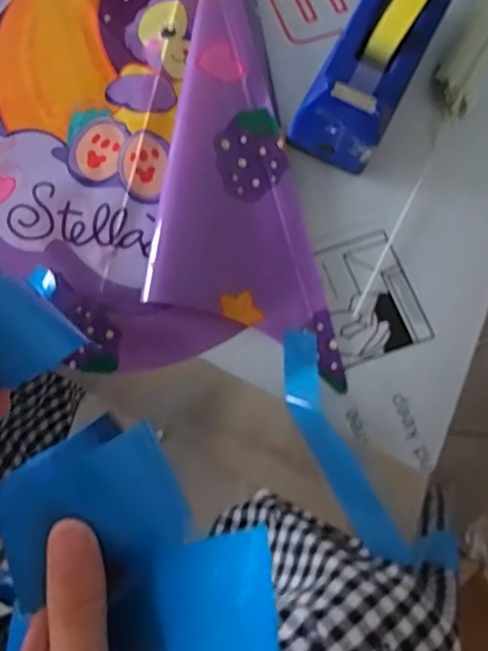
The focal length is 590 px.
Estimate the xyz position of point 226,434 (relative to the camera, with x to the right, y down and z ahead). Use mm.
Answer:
(-17, 77, 480)

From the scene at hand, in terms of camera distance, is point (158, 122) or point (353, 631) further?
point (158, 122)

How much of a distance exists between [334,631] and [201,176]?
32.6 centimetres

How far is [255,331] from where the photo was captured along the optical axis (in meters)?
0.48

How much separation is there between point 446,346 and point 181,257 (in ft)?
0.72

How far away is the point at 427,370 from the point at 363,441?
0.248 feet

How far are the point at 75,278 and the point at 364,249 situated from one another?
0.787 ft

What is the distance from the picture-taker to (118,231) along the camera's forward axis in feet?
1.59

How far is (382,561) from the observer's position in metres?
0.48

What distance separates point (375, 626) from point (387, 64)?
1.243ft

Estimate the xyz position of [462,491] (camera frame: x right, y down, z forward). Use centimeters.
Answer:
(27.4, 19.9, 88.1)

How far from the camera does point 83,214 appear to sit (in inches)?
19.09

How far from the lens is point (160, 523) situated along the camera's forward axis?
8.94 inches

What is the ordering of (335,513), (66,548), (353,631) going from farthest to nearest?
(335,513)
(353,631)
(66,548)

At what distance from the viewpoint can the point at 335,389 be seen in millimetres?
491

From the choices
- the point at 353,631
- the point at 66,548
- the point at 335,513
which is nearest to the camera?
the point at 66,548

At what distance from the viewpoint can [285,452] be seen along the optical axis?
476 millimetres

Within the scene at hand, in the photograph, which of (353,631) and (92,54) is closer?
(353,631)

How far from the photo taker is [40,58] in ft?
1.64

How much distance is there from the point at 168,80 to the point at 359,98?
187mm

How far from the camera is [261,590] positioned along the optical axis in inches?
7.59

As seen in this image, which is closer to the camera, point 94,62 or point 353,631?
point 353,631

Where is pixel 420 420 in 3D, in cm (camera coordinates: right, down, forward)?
(12.8, 6.4, 49.5)
